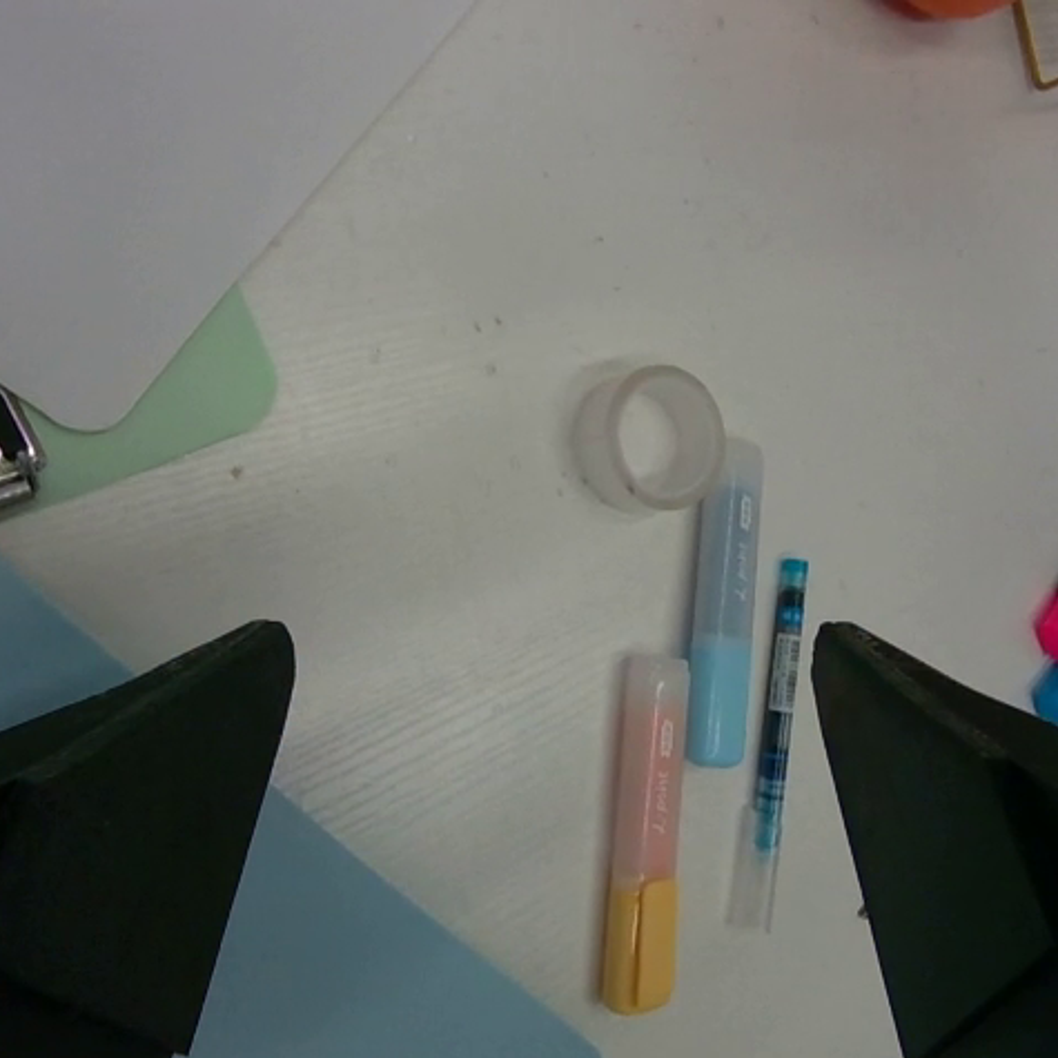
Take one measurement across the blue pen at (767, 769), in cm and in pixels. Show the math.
Actual size ≈ 14.1 cm
Edge pixels: (750, 925), (791, 560)
Size in the image = √((791 - 750)² + (925 - 560)²) = 367 px
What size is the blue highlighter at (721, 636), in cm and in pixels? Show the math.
Actual size ≈ 11.6 cm
Edge pixels: (714, 764), (733, 440)
Size in the image = √((733 - 714)² + (764 - 440)²) = 325 px
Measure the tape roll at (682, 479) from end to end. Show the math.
Actual size ≈ 4.8 cm
Edge pixels: (650, 366), (650, 511)
Size in the image = 511 - 366 = 145 px
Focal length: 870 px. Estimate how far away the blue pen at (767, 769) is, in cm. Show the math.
Depth = focal length · actual size / size in the image = 870 · 14.1 / 367 = 33.4 cm
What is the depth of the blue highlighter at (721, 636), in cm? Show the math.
Depth = focal length · actual size / size in the image = 870 · 11.6 / 325 = 31.1 cm
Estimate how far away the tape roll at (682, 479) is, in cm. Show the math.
Depth = focal length · actual size / size in the image = 870 · 4.8 / 145 = 28.8 cm
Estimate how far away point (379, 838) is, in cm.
25.1
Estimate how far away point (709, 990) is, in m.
0.32
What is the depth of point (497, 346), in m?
0.28
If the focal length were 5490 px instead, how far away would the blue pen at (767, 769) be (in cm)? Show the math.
Depth = focal length · actual size / size in the image = 5490 · 14.1 / 367 = 210.9 cm
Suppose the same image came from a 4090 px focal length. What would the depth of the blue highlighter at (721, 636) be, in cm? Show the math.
Depth = focal length · actual size / size in the image = 4090 · 11.6 / 325 = 146.0 cm
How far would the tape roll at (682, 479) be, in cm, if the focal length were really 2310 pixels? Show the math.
Depth = focal length · actual size / size in the image = 2310 · 4.8 / 145 = 76.5 cm
